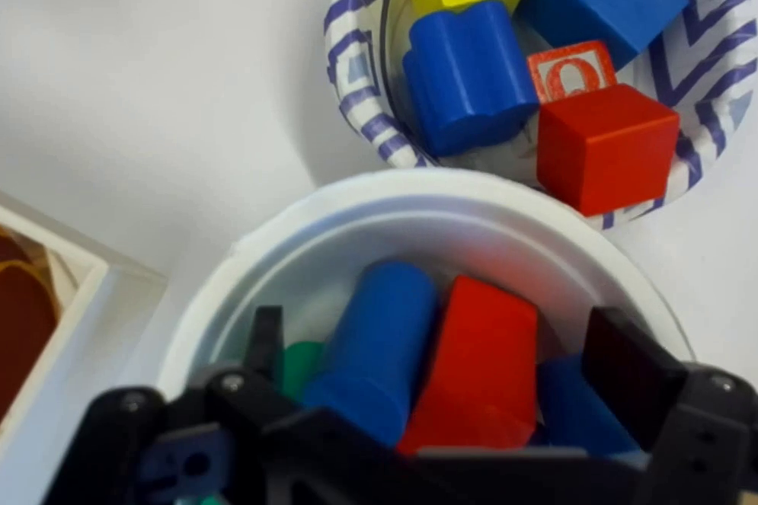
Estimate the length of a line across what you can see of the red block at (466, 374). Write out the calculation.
Actual size ≈ 3.0 cm
Endpoints: (428, 361), (535, 398)
Apparent size = √((535 - 428)² + (398 - 361)²) = 113 px
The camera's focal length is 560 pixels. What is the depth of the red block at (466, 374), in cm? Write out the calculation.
Depth = focal length · actual size / apparent size = 560 · 3.0 / 113 = 14.9 cm
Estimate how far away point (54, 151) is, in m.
0.22
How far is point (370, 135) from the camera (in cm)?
18.6
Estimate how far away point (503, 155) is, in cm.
22.1
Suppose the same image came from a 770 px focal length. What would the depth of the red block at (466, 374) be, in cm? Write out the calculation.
Depth = focal length · actual size / apparent size = 770 · 3.0 / 113 = 20.4 cm
